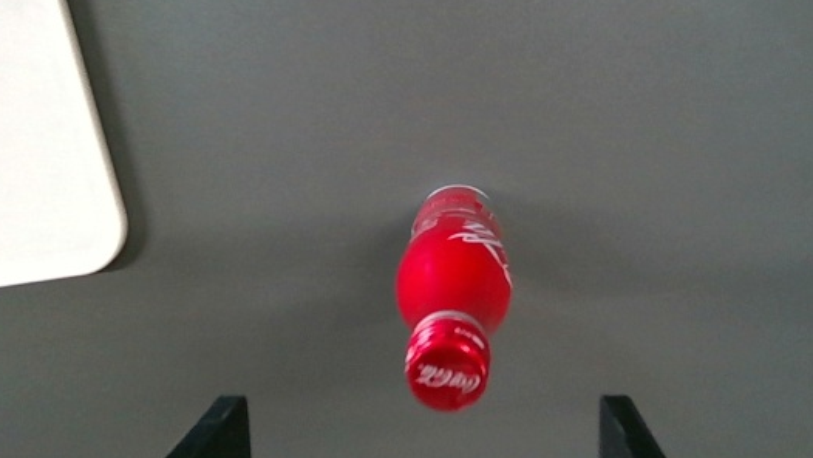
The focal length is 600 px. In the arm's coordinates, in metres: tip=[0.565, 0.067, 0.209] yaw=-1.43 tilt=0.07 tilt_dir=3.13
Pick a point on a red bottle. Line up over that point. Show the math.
Red bottle: at (453, 277)
Where the gripper would land: (423, 366)
Gap right in the picture ≈ 0.008 m
Gap up in the picture ≈ 0.014 m
Picture right, in the arm's axes = (cos(yaw), sin(yaw)) = (cos(-1.43), sin(-1.43)) = (0.140, -0.990)
Picture up, in the arm's axes = (-sin(yaw), cos(yaw)) = (0.990, 0.140)
Move = gap right · picture right + gap up · picture up = 0.008 · (0.140, -0.990) + 0.014 · (0.990, 0.140) = (0.015, -0.006) m
Goal = tip + move = (0.565, 0.067) + (0.015, -0.006) = (0.580, 0.061) m
Length of the move = √(0.015² + (-0.006)²) = 0.016 m
Lined up before the move (within 0.02 m)? 0.016 < 0.02, so yes
